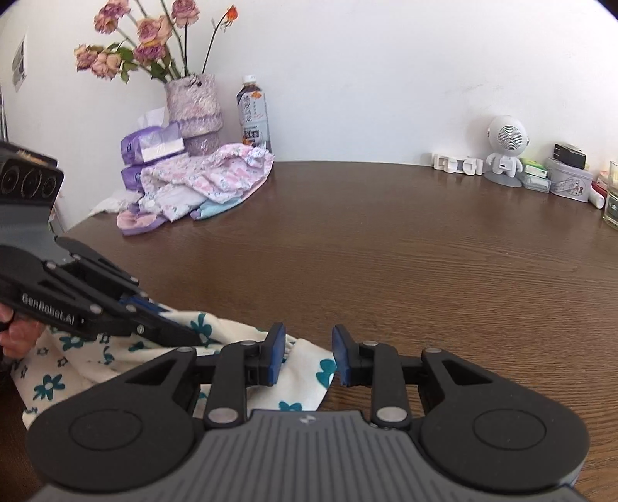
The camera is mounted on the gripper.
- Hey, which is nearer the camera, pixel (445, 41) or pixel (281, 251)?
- Pixel (281, 251).
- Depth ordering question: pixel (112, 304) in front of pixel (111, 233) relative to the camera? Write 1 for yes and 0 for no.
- 1
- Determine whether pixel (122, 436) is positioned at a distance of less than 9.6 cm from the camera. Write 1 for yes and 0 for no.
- 1
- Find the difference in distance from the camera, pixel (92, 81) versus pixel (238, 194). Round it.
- 29 cm.
